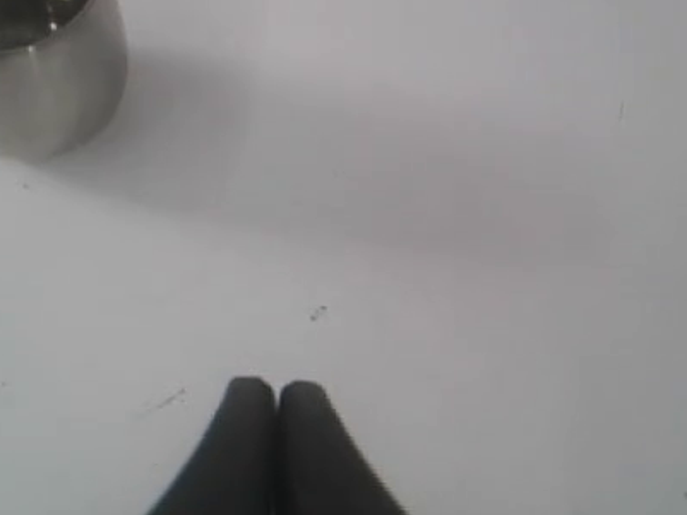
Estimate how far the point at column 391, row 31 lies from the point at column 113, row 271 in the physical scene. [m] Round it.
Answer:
0.16 meters.
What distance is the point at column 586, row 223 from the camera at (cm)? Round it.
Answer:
34 centimeters.
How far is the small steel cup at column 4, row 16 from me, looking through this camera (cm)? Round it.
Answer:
31 centimeters.
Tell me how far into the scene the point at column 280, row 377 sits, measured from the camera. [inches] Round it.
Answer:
12 inches.
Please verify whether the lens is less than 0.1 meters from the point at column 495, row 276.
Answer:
No.
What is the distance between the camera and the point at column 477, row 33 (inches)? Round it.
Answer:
15 inches.
